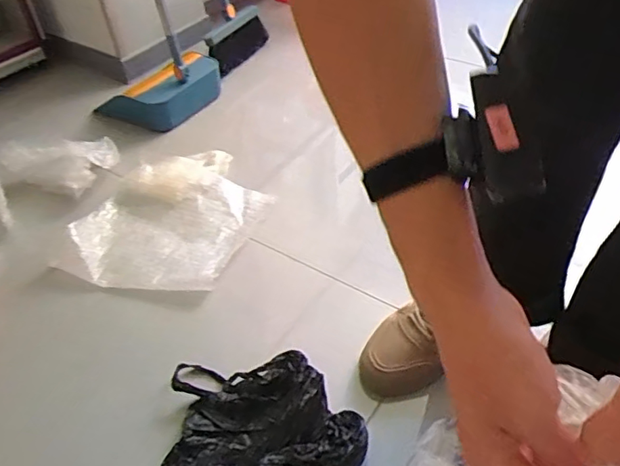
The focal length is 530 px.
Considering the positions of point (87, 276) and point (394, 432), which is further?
point (87, 276)

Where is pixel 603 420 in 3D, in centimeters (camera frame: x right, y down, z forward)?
(13.6, 8.7, 24.9)

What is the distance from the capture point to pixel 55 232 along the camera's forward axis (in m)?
0.997

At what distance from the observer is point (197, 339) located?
838 mm

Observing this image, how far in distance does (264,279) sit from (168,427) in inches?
11.16

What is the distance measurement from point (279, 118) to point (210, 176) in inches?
30.78

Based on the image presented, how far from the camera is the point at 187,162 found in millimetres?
1107

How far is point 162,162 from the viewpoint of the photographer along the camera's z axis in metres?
1.087

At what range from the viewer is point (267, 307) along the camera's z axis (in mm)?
895

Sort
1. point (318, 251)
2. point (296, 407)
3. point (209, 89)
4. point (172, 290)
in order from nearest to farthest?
point (296, 407) < point (172, 290) < point (318, 251) < point (209, 89)

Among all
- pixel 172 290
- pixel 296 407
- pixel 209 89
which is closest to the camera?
pixel 296 407

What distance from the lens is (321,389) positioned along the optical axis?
695 millimetres

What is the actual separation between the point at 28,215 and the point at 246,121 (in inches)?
32.96

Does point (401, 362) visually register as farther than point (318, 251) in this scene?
No

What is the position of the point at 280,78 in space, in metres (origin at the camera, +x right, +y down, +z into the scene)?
(-0.101, -0.534, 1.815)

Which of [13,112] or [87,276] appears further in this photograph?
[13,112]

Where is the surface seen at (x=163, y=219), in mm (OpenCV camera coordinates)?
(-275, -27, 1006)

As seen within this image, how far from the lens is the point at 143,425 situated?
72.5 cm

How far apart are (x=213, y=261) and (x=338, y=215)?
10.18 inches

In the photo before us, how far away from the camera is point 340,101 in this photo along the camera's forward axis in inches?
12.31

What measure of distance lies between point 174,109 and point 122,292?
517mm

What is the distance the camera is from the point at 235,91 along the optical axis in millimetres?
1625

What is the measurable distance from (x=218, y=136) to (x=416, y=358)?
1.077 m
